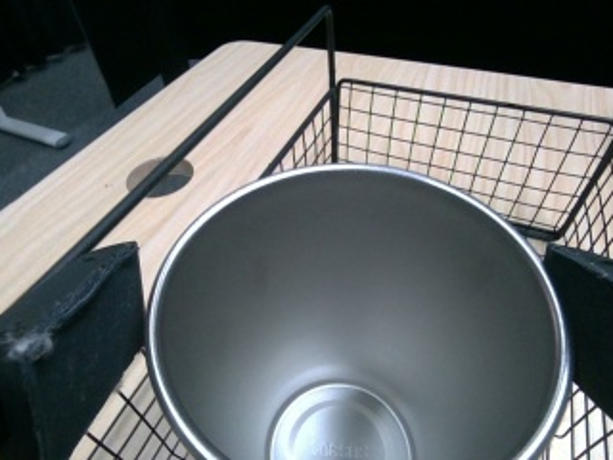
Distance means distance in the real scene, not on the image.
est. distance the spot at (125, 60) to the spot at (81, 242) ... 57 inches
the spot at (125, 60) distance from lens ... 52 inches
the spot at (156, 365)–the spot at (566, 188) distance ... 12 inches
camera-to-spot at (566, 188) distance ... 11 inches
